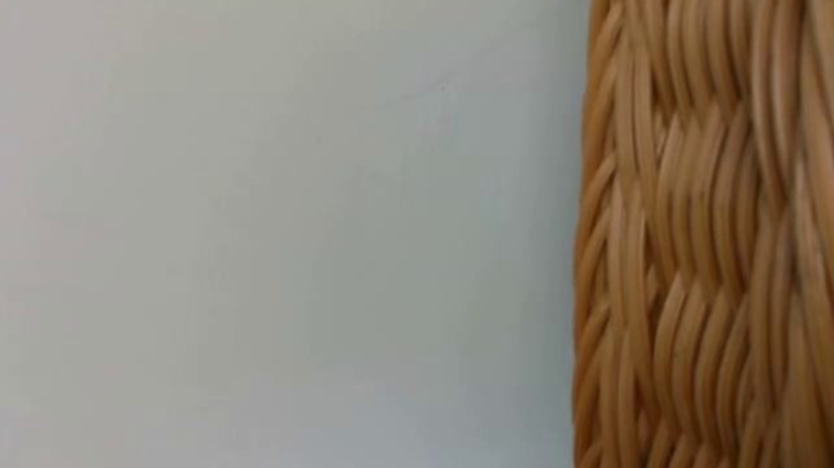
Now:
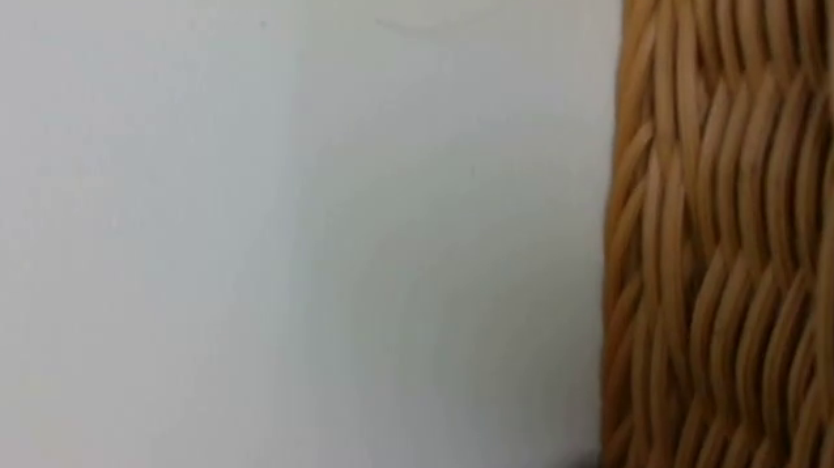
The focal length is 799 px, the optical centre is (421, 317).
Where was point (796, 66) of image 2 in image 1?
moved
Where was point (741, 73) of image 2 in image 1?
moved
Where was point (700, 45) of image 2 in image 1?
moved
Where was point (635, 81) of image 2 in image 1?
moved
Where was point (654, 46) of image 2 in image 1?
moved
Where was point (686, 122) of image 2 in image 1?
moved
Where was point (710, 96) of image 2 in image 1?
moved
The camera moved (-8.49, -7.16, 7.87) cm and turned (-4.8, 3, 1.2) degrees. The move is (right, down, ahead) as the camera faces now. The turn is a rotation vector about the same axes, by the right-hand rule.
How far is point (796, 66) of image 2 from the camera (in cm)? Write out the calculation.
Match in image 1: it moved, so can't triangulate
Depth by eye ~ 9.4 cm
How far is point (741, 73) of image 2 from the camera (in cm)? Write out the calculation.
Match in image 1: it moved, so can't triangulate
Depth by eye ~ 10.1 cm
